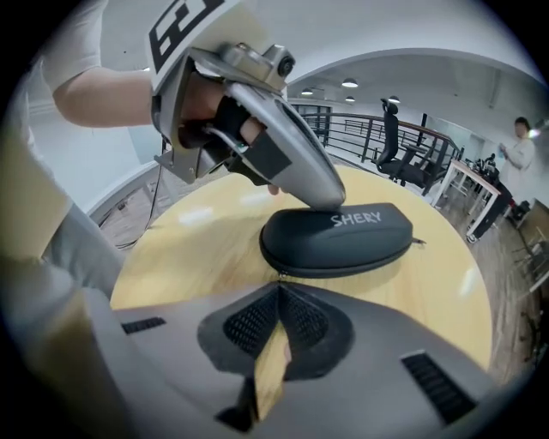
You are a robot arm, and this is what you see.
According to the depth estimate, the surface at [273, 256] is 0.108m from the camera.
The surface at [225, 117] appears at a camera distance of 0.080m.
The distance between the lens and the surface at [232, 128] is 0.084m.
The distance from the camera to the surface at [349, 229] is 0.102m.
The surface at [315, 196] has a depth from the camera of 0.102m.
